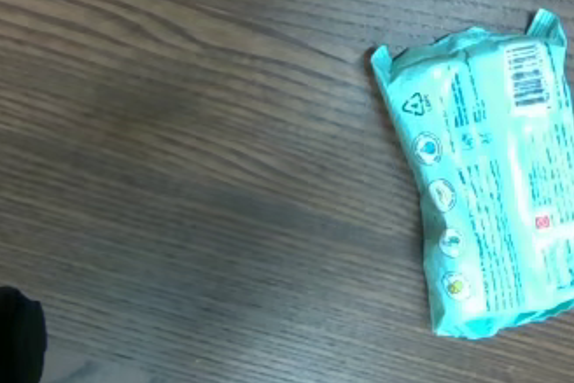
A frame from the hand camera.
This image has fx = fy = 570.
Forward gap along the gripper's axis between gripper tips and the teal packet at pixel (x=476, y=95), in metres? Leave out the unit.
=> 0.135
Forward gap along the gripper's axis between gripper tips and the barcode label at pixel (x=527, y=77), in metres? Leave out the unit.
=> 0.139
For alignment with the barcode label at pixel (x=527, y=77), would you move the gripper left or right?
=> right
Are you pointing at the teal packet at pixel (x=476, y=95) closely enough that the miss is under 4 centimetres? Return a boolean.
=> False
